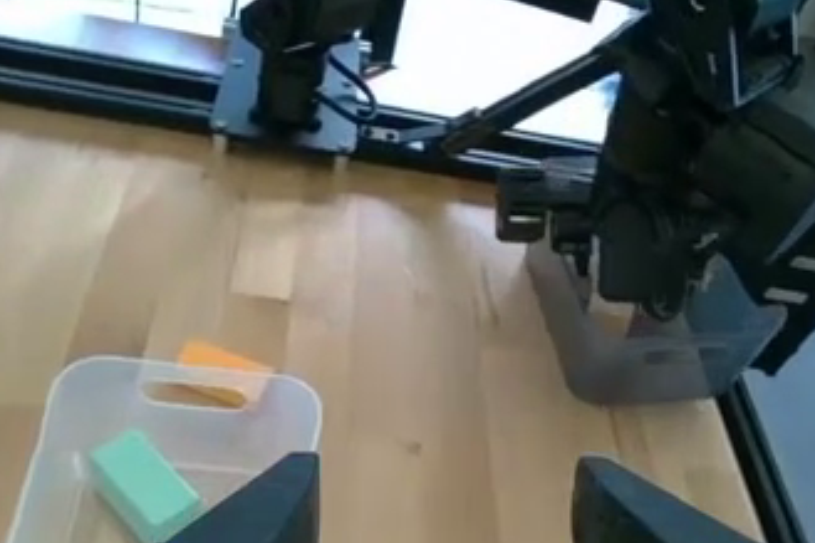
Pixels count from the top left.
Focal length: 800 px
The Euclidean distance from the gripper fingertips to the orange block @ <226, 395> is 36.7 cm.
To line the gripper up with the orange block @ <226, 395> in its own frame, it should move 9.4 cm to the left and 12.7 cm down.
